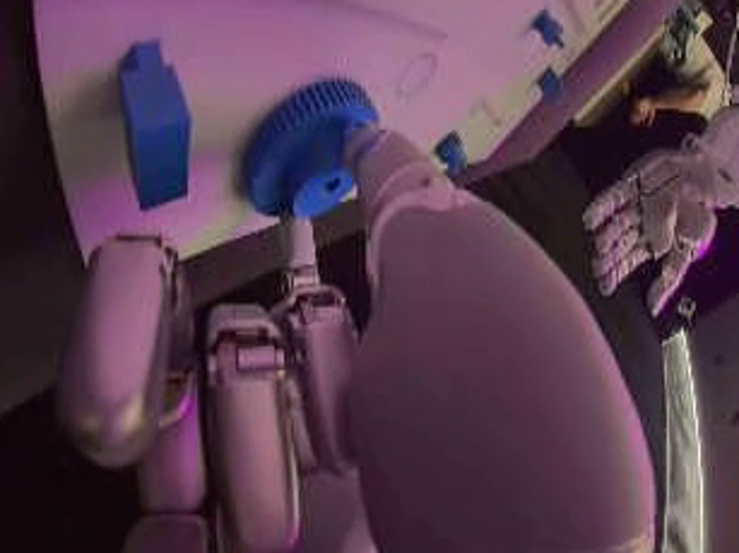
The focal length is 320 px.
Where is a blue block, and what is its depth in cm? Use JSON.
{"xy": [155, 123], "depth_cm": 5.0}
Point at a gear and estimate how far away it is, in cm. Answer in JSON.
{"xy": [306, 150], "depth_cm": 11.3}
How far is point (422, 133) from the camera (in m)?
0.205
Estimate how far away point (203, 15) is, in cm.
6.1
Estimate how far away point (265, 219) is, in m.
0.167
